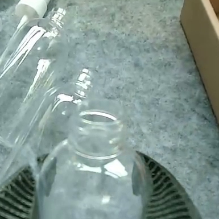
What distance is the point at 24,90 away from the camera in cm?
20.0

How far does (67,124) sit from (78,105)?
17 millimetres

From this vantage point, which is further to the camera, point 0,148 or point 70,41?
point 70,41

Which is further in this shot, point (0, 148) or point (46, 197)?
point (0, 148)

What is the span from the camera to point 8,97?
0.197m

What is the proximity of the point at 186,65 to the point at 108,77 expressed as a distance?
64 millimetres

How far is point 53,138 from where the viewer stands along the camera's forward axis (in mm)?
184

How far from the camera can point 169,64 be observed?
215 mm

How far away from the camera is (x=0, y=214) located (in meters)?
0.083

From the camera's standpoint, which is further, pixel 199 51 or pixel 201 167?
pixel 199 51

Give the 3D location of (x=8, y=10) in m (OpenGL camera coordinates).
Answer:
(-0.094, 0.093, -0.235)

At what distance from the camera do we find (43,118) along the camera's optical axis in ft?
0.626

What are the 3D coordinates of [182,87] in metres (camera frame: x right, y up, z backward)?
(0.057, 0.017, -0.206)

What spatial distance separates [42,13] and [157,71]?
110 mm

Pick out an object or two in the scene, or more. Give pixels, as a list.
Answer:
- clear bottle (89, 201)

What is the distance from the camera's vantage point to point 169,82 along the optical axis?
0.208 meters

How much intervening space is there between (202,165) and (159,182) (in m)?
0.090

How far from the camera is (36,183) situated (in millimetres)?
102
